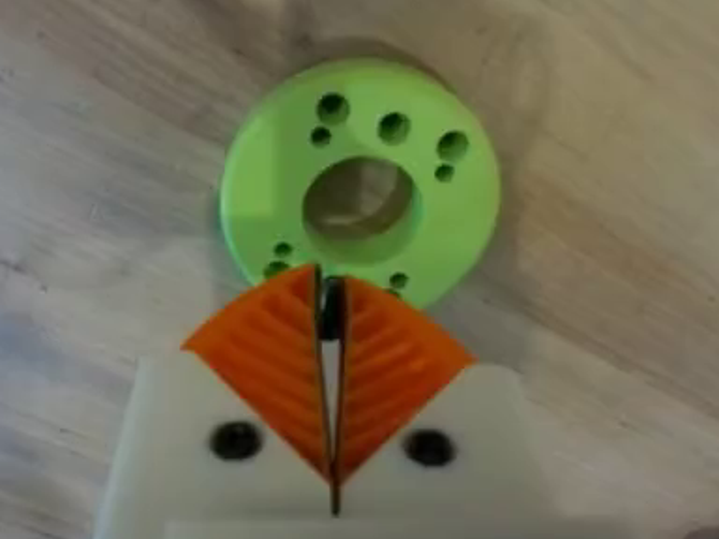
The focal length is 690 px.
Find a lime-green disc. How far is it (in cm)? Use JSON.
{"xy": [358, 109], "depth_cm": 19.9}
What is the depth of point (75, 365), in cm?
26.1
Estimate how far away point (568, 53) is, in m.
0.214
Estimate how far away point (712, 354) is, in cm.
28.1
